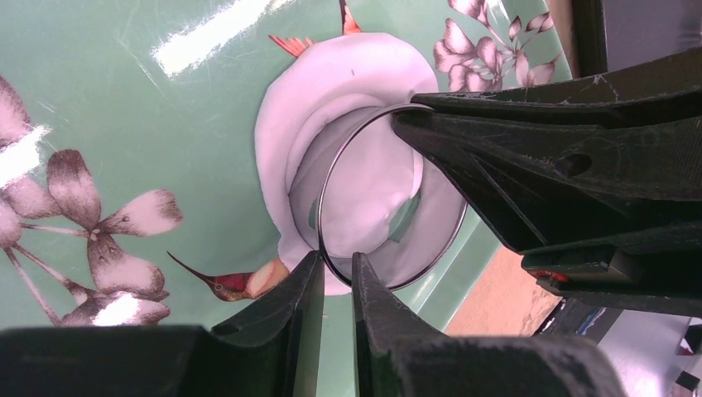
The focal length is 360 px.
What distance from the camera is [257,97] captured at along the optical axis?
0.142m

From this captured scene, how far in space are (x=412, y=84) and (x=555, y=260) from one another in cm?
9.8

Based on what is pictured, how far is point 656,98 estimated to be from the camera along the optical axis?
0.091 metres

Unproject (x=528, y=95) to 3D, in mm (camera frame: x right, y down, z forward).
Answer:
(59, -36, 121)

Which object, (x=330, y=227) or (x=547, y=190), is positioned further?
(x=330, y=227)

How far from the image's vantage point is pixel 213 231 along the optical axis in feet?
0.480

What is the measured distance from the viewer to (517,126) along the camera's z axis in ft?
0.381

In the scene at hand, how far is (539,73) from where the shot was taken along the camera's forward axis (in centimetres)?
22.6

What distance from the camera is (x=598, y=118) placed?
0.333ft

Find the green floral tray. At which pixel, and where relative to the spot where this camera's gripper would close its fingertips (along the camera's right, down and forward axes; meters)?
[124, 124], offset (-0.072, -0.051, -0.027)

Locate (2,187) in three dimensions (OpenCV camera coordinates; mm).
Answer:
(-109, -4, 109)

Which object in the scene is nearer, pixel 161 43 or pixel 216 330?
pixel 216 330

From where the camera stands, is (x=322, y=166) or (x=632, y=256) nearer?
(x=632, y=256)

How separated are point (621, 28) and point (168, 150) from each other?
330 mm

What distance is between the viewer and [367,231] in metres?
0.184

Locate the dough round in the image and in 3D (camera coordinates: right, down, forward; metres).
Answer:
[331,74], at (-0.010, -0.053, 0.148)

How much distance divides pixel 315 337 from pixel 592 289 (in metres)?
0.099

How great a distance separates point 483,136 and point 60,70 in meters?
0.140

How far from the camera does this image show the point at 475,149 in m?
0.139

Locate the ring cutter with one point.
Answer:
(306, 198)
